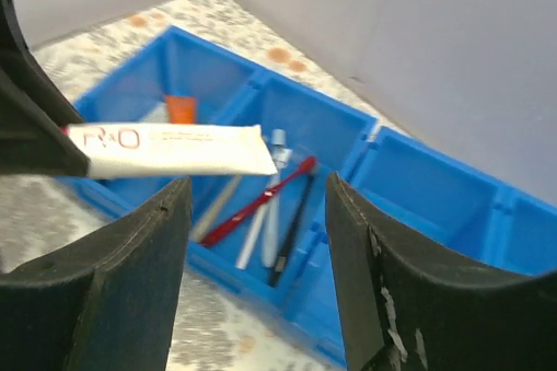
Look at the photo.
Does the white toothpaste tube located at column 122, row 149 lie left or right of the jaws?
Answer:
Left
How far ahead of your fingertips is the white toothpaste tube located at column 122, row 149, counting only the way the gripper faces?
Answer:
0.085m
